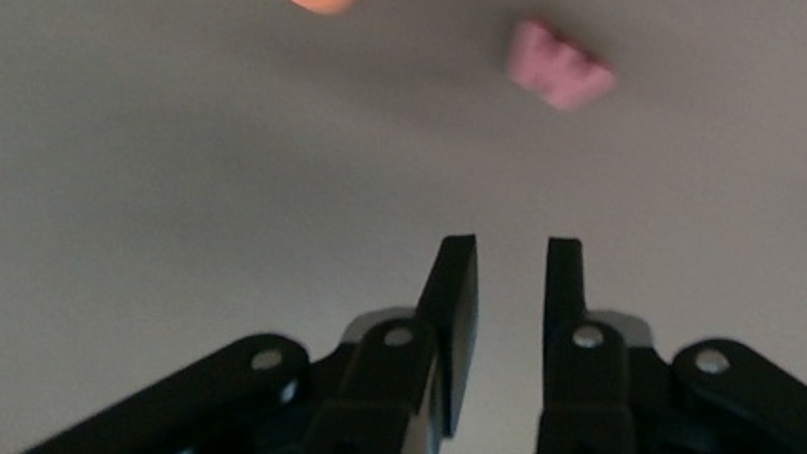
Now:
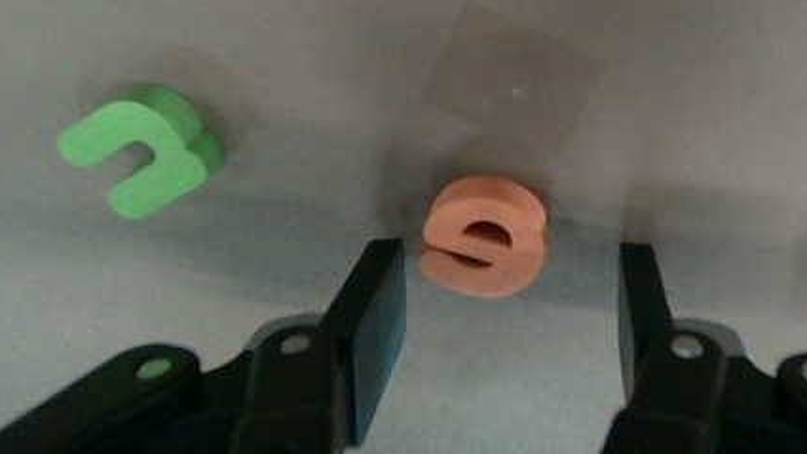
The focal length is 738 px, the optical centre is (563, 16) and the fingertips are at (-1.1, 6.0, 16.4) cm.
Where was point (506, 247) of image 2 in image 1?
out of view
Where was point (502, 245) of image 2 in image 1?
out of view
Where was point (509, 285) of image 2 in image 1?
[331, 7]
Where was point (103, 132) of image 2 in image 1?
out of view
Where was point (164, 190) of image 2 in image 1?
out of view
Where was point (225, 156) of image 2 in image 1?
out of view
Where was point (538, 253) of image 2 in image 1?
out of view
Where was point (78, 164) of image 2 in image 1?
out of view
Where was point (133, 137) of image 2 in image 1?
out of view
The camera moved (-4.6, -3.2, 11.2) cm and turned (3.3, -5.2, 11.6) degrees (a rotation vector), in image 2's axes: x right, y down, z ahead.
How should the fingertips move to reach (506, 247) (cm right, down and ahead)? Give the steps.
In image 1: out of view, so can't triangulate
Depth by eye ≈ 15.1 cm
Right of the camera = (x - centre x) · depth / focal length = (506 - 563) · 15.1 / 738 = -1.2 cm
Down from the camera = (y - centre y) · depth / focal length = (247 - 16) · 15.1 / 738 = 4.7 cm
From the fingertips = (right, down, depth) - fingertips = (-1.2, 4.7, 15.1) - (-1.1, 6.0, 16.4) = (-0.1, -1.3, -1.3) cm
Between the fingers? maybe
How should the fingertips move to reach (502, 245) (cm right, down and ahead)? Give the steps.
In image 1: out of view, so can't triangulate
Depth by eye ≈ 15.1 cm
Right of the camera = (x - centre x) · depth / focal length = (502 - 563) · 15.1 / 738 = -1.2 cm
Down from the camera = (y - centre y) · depth / focal length = (245 - 16) · 15.1 / 738 = 4.7 cm
From the fingertips = (right, down, depth) - fingertips = (-1.2, 4.7, 15.1) - (-1.1, 6.0, 16.4) = (-0.1, -1.3, -1.3) cm
Between the fingers? maybe
